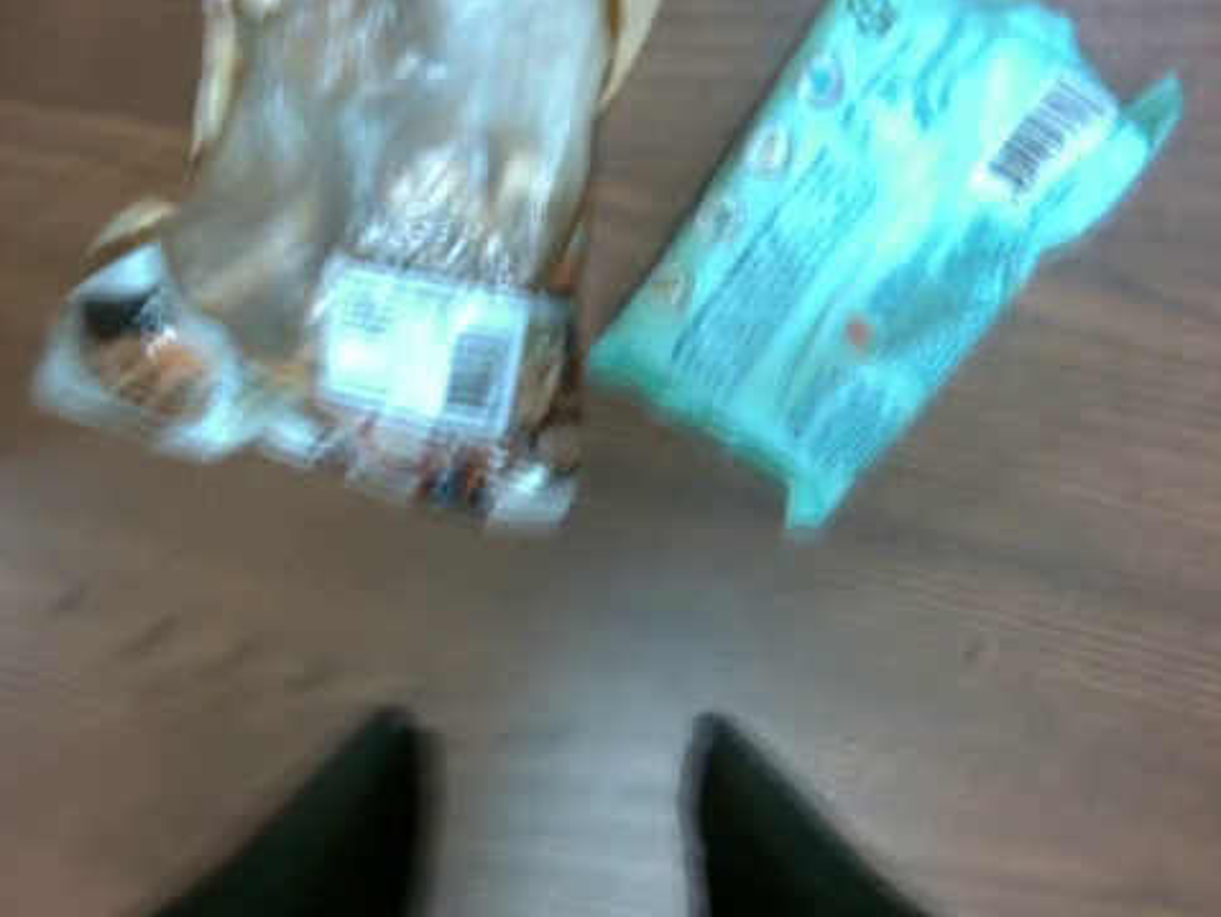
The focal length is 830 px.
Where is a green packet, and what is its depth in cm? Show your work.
Position in the image: (943, 149)
Edges: (751, 126), (996, 313)
Apparent size = √((996 - 751)² + (313 - 126)²) = 308 px
True size ≈ 7.1 cm
Depth = focal length × true size / apparent size = 830 × 7.1 / 308 = 19.1 cm
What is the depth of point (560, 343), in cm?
22.2
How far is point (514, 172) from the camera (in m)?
0.209
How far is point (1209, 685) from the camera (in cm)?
22.0
